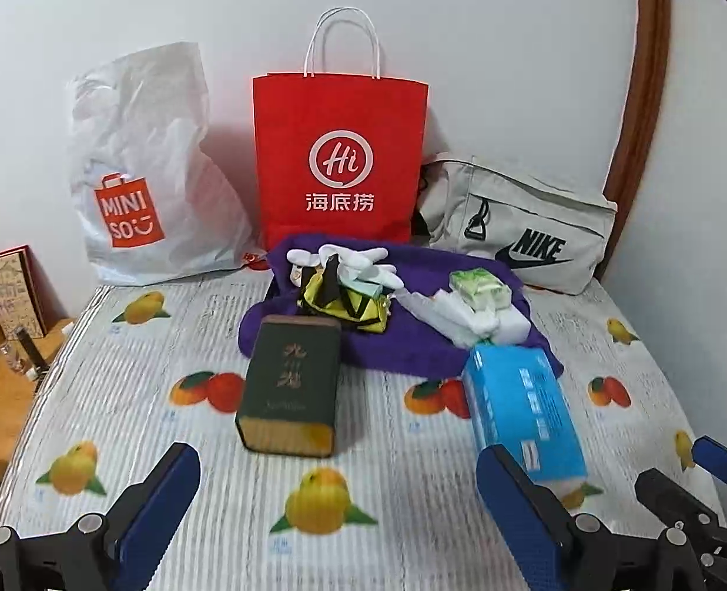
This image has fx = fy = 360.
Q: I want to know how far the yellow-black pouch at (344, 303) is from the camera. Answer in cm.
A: roughly 43.1 cm
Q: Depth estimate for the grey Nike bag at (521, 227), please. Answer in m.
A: roughly 0.504 m
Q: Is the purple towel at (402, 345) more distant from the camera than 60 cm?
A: no
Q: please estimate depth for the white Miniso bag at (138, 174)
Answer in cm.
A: roughly 34.2 cm
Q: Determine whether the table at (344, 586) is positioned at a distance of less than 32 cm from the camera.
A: yes
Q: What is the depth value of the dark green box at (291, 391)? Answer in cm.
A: roughly 27.6 cm
